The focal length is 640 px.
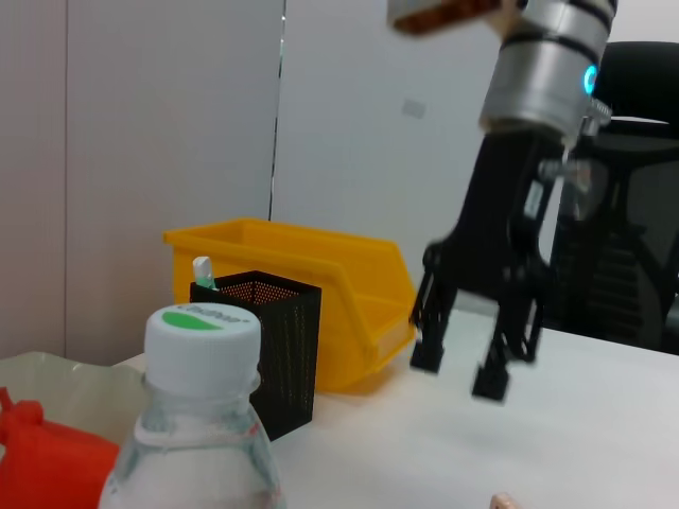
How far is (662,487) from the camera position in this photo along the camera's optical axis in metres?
0.462

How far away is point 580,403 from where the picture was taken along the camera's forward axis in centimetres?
59.4

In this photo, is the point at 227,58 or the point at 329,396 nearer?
the point at 329,396

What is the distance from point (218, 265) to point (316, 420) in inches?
6.52

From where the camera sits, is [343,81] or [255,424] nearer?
[255,424]

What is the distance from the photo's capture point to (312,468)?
1.462ft

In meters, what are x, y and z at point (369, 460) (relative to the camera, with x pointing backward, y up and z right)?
(-0.462, -0.145, 0.027)

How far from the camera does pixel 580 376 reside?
66.1cm

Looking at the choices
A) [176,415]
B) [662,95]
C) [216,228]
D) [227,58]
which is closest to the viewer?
[176,415]

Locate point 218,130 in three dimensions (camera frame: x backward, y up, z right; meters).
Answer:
(-0.792, 0.154, -0.140)

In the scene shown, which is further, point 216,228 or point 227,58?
point 227,58

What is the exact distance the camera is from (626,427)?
1.817 ft

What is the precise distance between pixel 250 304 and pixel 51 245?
0.237 meters

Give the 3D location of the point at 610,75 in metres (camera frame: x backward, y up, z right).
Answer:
(-1.628, 0.453, 0.693)

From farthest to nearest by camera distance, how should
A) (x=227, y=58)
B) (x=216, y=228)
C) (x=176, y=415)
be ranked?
(x=227, y=58), (x=216, y=228), (x=176, y=415)

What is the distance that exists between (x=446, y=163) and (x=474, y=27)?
175 millimetres

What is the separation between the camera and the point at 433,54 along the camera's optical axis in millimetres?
850

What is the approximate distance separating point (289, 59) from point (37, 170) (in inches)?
18.27

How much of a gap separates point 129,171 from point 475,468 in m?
0.430

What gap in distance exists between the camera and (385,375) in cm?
61.6

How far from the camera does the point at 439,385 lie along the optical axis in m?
0.605

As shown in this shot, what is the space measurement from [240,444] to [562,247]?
5.344 feet

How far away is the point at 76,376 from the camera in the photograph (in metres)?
0.455
